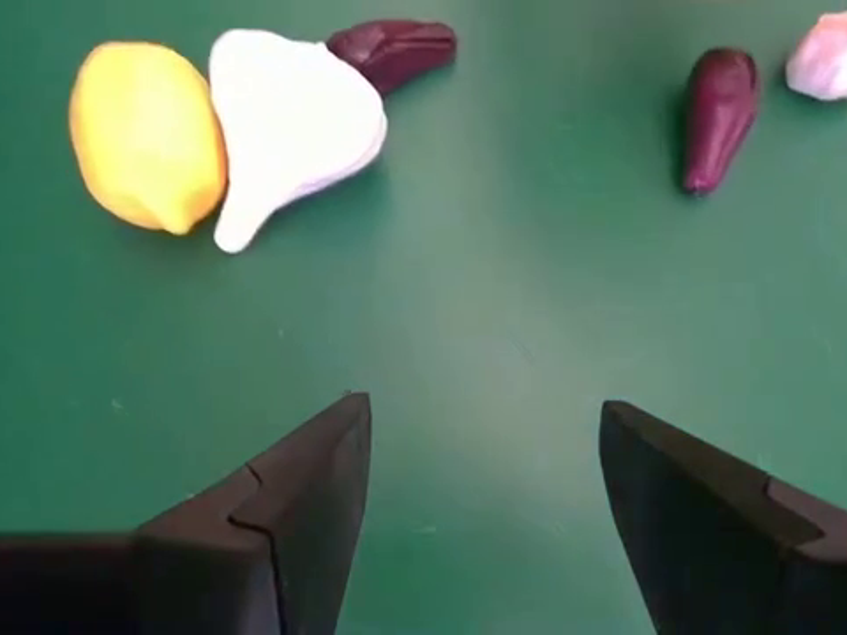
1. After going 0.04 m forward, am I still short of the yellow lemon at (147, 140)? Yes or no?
Yes.
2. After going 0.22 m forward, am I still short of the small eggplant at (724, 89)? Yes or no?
No.
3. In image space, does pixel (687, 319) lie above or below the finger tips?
Above.
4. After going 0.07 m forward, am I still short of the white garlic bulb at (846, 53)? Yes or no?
Yes.
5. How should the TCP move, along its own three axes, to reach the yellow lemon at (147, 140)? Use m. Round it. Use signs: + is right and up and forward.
[-0.10, 0.05, 0.09]
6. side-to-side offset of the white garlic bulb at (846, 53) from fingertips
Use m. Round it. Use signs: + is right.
0.14
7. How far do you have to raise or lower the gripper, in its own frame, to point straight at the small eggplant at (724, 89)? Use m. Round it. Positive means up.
0.06
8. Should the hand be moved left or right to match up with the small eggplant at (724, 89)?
right
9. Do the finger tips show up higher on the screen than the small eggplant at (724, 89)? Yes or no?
No.
